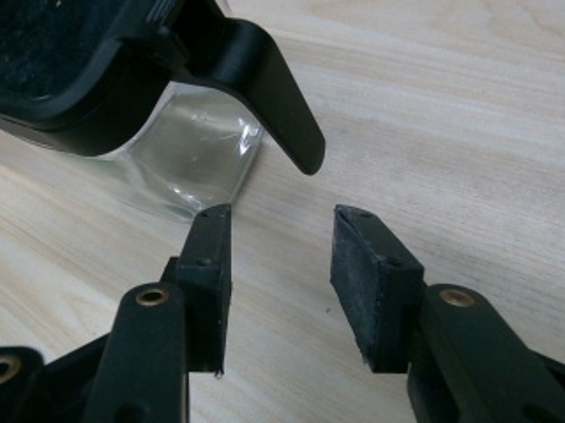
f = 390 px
**Question:** Point to a jar, then give the depth in inches. If it isn't there, say "unknown".
**Answer:** (186, 168), 7 inches

**Question:** depth from camera for point (343, 159)
(in inches) Roughly is fine. Leave out the unit.
**Answer:** 6

